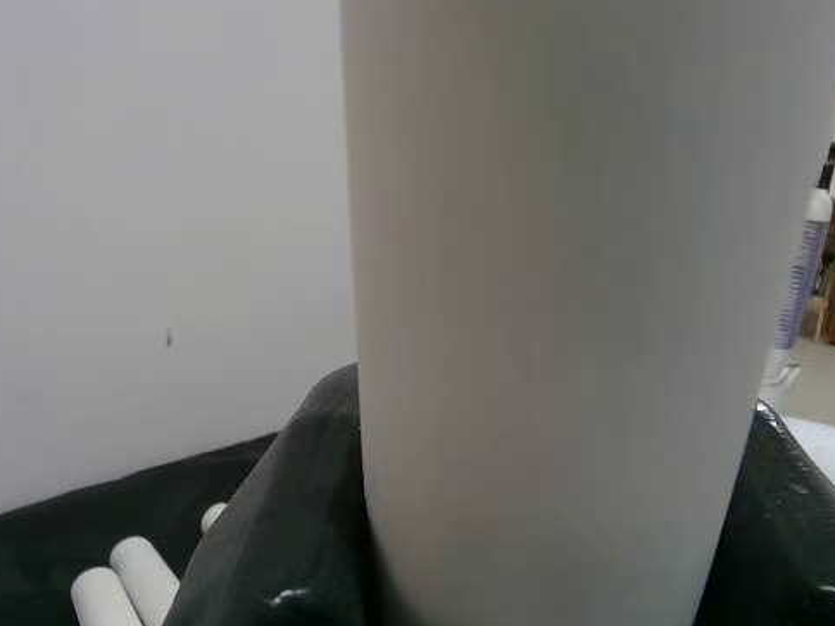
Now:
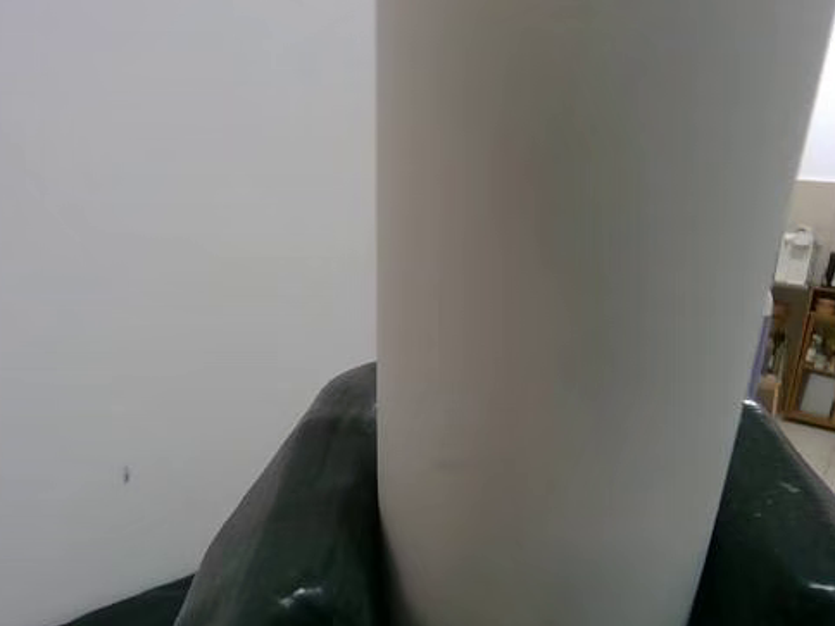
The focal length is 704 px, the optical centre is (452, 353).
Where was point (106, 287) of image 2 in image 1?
[146, 137]
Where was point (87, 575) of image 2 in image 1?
[134, 434]
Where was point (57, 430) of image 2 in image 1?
[101, 285]
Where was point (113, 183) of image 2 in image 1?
[151, 22]
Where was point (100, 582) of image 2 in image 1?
[148, 442]
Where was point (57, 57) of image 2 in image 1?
out of view
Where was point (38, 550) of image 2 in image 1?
[86, 406]
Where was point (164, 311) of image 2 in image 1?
[206, 168]
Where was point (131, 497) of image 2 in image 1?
[176, 360]
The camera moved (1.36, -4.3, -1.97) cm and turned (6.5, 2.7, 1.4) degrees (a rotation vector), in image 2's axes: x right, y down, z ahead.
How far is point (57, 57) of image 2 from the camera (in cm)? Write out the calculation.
Same point in image 1: out of view, so can't triangulate
Depth by eye ~ 46.3 cm
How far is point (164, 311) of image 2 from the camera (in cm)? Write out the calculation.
Same point in image 1: (206, 168)
Lens distortion: small
Corrected for the turn = (206, 168) rotated by (-6.5, -2.7, -1.4) degrees = (171, 255)
Parallax in y = 255 - 311 = -56 px
Pixels from centre = 255 - 353 = -98 px
Depth = (focal length * move down - pixels from centre * move ahead) / parallax = (704 * (-4.3) - (-98) * (-1.97)) / (-56) = (-3027.2 - 193.06) / (-56) = -3220.26 / (-56) = 57.5 cm
